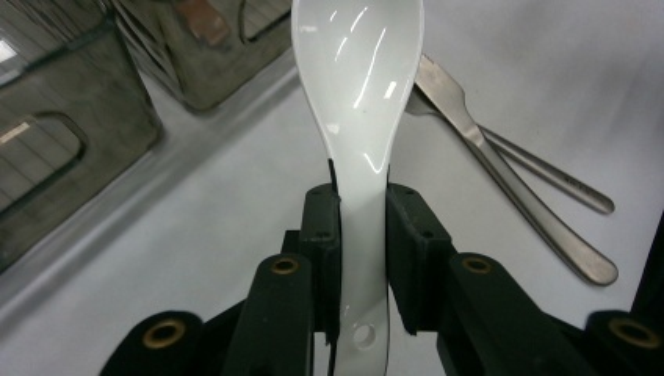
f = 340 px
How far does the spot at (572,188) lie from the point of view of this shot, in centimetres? 21.4 centimetres.
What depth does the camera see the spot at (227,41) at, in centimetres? 15.6 centimetres.
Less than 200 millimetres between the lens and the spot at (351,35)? Yes.
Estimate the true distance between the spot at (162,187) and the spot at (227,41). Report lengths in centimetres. 7.8 centimetres.
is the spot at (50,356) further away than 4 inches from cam Yes.
